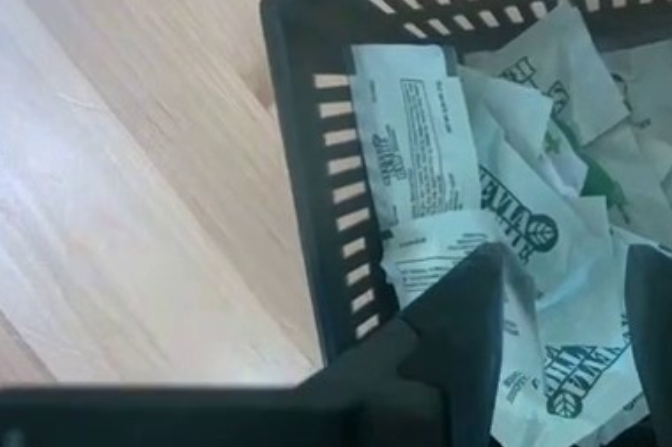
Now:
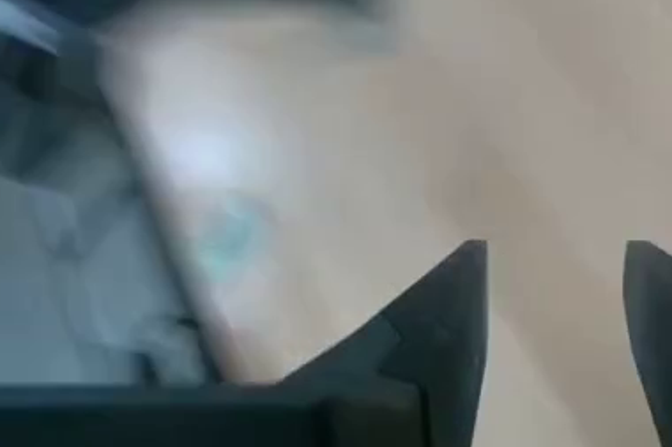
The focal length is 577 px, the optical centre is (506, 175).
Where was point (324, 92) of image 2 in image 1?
out of view
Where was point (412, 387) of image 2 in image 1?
on the gripper
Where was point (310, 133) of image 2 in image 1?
out of view
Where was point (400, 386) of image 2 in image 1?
on the gripper
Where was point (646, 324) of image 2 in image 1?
on the gripper
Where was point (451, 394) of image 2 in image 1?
on the gripper
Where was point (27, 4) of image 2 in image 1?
out of view
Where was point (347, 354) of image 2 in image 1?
on the gripper
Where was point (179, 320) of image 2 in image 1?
out of view
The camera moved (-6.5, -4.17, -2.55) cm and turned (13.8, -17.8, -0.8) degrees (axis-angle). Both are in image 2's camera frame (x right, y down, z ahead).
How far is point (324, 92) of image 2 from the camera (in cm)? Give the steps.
In image 1: out of view, so can't triangulate
Depth ≈ 31.2 cm
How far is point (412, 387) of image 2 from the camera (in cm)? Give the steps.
In image 1: it moves with the camera, so can't triangulate
Depth ≈ 5.7 cm
